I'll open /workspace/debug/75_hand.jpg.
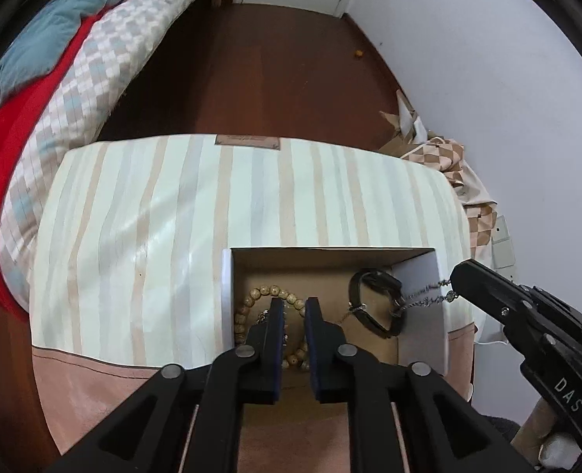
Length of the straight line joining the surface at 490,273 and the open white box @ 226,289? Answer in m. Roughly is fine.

Just about 0.15 meters.

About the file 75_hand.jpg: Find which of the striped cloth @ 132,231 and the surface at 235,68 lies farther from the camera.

Looks like the surface at 235,68.

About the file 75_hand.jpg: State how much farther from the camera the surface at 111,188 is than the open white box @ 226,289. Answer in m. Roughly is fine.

Roughly 0.06 meters.

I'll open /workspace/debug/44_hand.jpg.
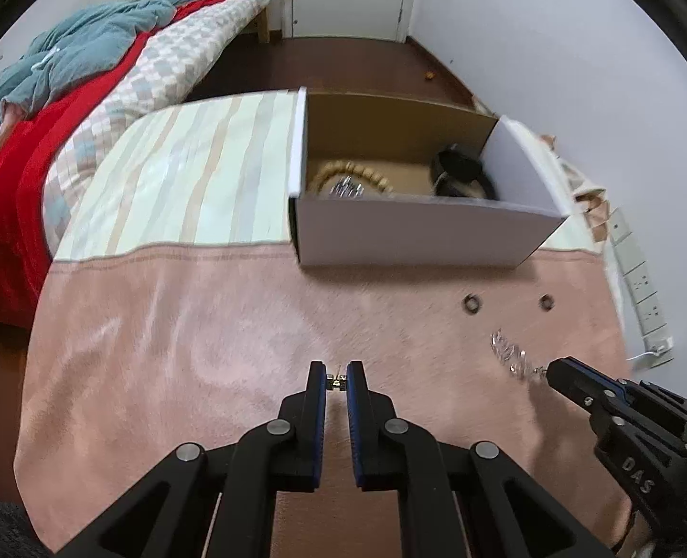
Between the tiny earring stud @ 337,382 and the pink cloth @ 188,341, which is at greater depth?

The pink cloth is more distant.

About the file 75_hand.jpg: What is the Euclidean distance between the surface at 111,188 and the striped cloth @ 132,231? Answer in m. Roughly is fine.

Close to 0.06 meters.

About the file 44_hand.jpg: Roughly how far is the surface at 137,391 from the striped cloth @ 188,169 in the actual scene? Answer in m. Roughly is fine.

~0.20 meters

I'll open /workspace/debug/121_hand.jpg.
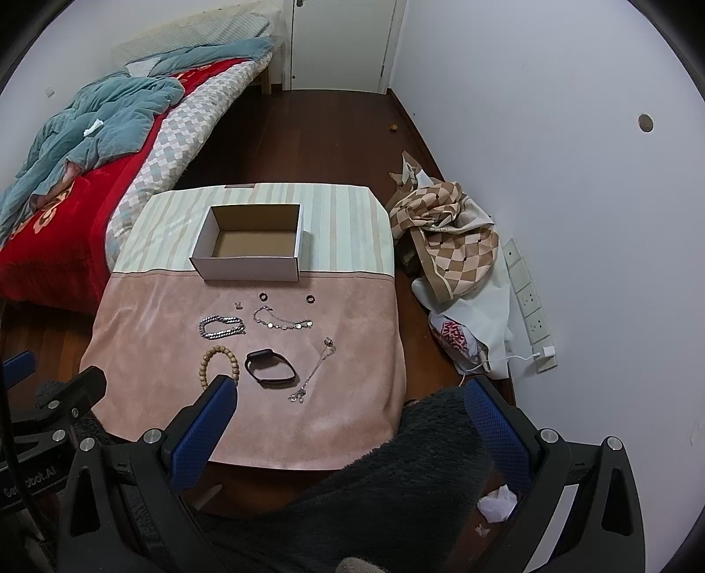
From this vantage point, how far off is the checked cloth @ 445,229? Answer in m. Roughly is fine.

0.83 meters.

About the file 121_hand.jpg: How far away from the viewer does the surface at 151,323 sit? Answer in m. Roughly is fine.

Roughly 0.38 meters.

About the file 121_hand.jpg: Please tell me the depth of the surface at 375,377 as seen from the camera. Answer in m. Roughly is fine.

About 0.39 meters from the camera.

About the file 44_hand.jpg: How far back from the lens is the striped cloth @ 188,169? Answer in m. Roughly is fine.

It's roughly 0.23 meters from the lens.

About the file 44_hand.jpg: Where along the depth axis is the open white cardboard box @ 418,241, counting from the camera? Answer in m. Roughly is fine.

0.17 meters, roughly.

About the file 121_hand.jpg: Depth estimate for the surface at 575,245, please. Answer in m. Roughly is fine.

The camera is 0.51 meters from the surface at 575,245.

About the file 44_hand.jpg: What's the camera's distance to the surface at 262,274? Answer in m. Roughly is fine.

The surface at 262,274 sits about 0.19 meters away.

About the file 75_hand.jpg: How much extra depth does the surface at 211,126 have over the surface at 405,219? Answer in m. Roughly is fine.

0.49 meters more distance.

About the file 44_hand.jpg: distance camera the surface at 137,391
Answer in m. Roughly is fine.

It's 0.14 meters away.

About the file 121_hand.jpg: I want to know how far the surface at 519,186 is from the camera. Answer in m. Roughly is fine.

It's roughly 0.70 meters from the lens.

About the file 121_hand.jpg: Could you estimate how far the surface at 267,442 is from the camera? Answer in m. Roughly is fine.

The surface at 267,442 sits about 0.33 meters away.

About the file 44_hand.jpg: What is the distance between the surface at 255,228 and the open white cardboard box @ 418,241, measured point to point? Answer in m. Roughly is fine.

My estimate is 0.11 meters.

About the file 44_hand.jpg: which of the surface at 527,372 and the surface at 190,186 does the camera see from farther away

The more distant is the surface at 190,186.

